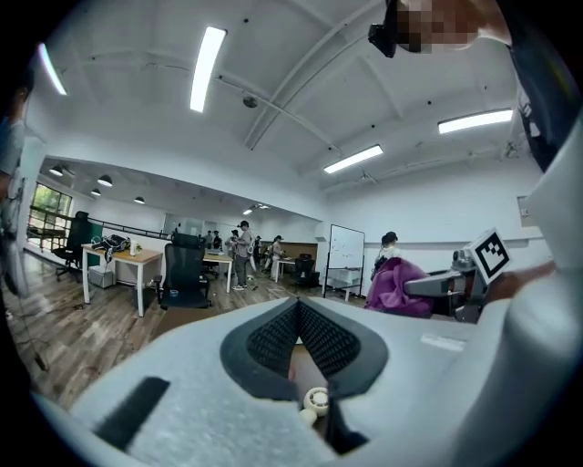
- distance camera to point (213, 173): 2.53 m.
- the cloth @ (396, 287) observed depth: 0.20 m.
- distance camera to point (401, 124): 1.67 m.
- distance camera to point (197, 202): 4.41 m.
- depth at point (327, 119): 2.11 m.
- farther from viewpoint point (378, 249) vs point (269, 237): Point (269, 237).
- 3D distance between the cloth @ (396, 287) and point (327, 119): 2.93 m.
